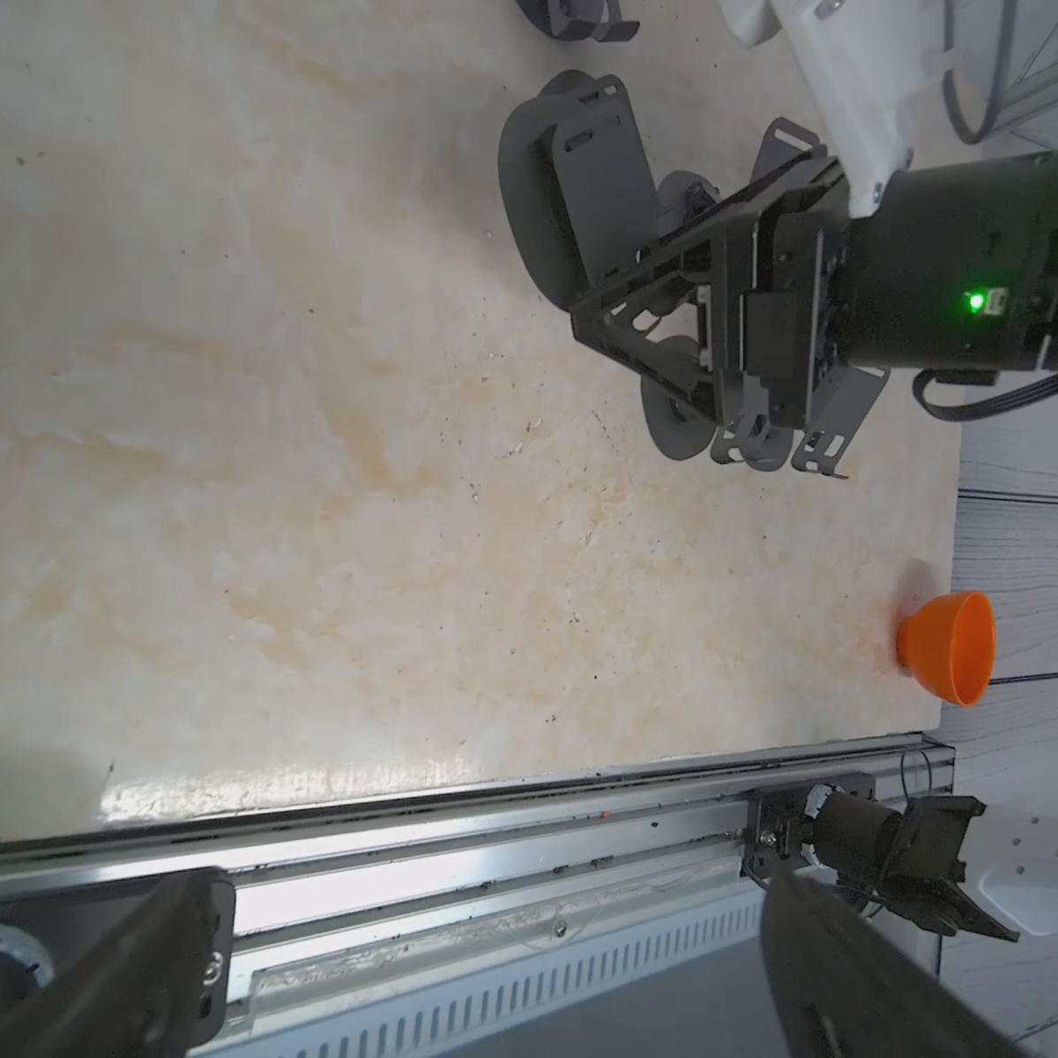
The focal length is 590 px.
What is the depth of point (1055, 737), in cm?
63.3
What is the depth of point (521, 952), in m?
0.370
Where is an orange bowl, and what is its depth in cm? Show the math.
Location: (949, 641)
Edge pixels: (897, 649), (996, 649)
Size in pixels = 996 − 897 = 99 px
Actual size ≈ 9.8 cm
Depth = focal length × actual size / size in pixels = 590 × 9.8 / 99 = 58.4 cm
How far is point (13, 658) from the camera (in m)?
0.233
